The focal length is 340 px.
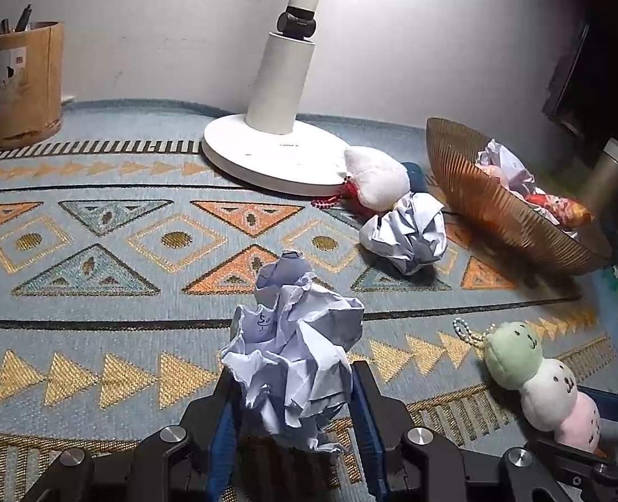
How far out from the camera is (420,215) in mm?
224

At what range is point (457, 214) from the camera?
35.8 cm

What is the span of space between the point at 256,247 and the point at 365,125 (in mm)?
303

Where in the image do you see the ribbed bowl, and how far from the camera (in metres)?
(491, 206), 0.264 metres

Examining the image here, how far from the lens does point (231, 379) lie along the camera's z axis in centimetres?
10.1

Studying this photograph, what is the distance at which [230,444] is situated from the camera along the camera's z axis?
8.3 cm

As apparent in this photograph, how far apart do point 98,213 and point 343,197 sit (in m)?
0.20

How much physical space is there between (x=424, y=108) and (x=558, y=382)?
408 millimetres

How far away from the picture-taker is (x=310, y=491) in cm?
11.1

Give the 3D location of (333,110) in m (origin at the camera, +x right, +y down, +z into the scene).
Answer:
(0.033, -0.183, 0.420)

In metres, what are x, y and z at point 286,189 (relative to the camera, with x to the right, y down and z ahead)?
(-0.017, -0.049, 0.269)

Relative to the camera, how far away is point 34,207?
0.18m

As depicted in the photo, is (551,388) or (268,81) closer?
(551,388)

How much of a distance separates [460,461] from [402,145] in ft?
1.48

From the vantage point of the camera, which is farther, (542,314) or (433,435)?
(542,314)

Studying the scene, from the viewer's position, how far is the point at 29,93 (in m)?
0.21

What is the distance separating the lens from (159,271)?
177 millimetres

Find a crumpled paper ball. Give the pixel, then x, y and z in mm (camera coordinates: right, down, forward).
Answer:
(294, 351), at (-5, 31, 104)

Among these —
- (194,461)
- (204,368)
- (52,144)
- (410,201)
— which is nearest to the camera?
(194,461)
